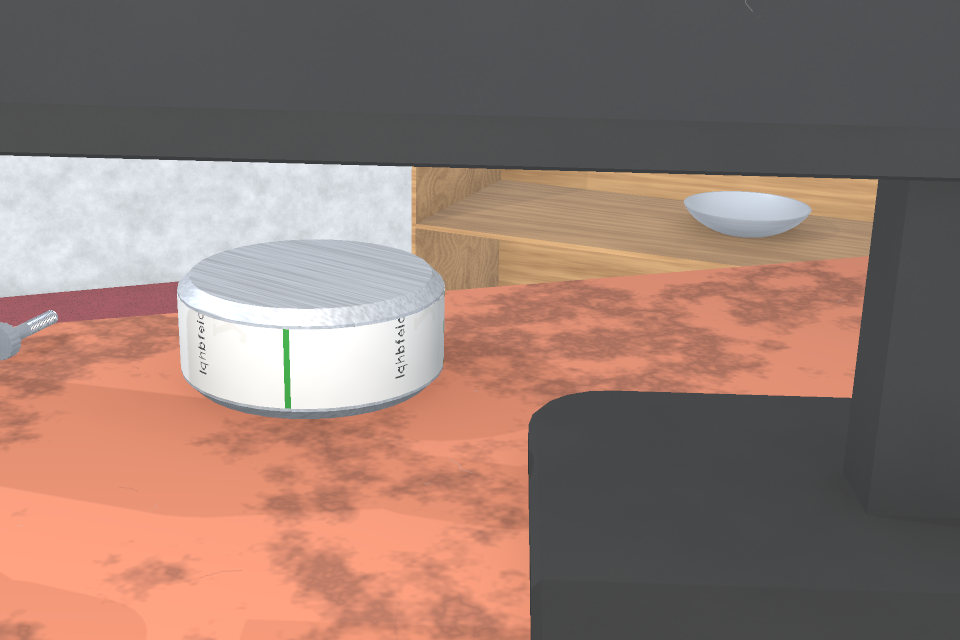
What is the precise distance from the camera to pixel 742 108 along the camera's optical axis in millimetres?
282

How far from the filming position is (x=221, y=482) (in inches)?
13.97

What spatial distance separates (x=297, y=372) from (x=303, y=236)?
3350mm

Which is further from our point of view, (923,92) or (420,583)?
(420,583)

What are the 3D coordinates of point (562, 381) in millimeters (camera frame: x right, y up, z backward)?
(27, -20, -431)

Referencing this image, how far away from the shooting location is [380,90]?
28.3 centimetres

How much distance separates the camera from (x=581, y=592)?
28.5 centimetres

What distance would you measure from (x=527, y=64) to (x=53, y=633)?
159mm

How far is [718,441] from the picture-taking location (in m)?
0.363

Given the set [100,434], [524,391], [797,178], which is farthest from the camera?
[797,178]

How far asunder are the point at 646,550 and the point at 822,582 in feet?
0.130

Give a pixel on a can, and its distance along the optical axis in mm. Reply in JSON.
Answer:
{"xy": [311, 328], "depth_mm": 384}

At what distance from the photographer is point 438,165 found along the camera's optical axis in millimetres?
289

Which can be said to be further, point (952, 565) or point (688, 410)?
point (688, 410)

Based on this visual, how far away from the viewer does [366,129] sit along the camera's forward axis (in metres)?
0.286

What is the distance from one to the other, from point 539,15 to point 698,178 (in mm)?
1443

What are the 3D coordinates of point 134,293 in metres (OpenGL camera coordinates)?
(-0.917, 0.070, -3.494)

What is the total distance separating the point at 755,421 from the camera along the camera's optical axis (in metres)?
0.377
